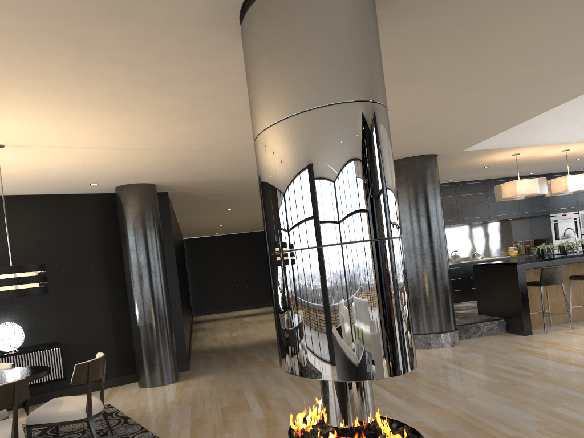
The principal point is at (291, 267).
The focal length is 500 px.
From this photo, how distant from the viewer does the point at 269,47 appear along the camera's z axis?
7.56ft

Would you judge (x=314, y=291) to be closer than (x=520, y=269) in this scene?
Yes

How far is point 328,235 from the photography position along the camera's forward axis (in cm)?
217

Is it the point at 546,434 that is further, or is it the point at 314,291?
the point at 546,434

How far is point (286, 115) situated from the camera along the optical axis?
2.26 m

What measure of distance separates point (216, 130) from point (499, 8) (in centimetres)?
262

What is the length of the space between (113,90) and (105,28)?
2.85 ft

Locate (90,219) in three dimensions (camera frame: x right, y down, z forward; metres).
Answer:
(-2.81, -0.66, 7.03)

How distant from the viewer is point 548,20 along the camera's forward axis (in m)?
3.12

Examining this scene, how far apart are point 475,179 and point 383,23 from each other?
8392 millimetres

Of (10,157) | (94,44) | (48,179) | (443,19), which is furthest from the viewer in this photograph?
(48,179)

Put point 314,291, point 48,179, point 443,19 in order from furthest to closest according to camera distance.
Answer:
point 48,179
point 443,19
point 314,291

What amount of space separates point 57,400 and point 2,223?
3.05m

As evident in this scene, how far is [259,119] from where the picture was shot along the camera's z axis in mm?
2457

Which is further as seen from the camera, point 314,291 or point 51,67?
point 51,67

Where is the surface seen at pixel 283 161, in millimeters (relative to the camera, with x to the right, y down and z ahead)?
(-40, -486, 2304)

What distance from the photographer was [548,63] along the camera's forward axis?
3.90 meters

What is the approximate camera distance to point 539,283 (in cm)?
736

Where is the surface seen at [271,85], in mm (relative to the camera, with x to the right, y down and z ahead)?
(-96, -839, 2320)

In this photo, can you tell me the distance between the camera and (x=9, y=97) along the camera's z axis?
10.9 feet

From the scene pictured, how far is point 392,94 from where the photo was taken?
422 centimetres

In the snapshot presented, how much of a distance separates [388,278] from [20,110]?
2982 mm

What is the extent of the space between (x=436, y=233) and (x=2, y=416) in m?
5.61
